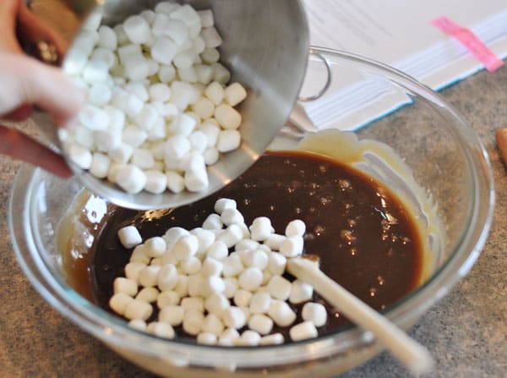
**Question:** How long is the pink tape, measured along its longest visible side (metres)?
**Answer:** 0.054 m.

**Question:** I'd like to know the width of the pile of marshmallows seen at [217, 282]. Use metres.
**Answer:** 0.097 m.

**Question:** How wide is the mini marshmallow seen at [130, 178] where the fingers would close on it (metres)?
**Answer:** 0.012 m.

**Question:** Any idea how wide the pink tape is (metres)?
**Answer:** 0.011 m.

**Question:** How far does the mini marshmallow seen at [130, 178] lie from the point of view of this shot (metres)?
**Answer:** 0.455 m.

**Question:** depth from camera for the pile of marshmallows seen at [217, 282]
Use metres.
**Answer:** 0.469 m.

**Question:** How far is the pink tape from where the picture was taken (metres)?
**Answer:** 0.663 m.

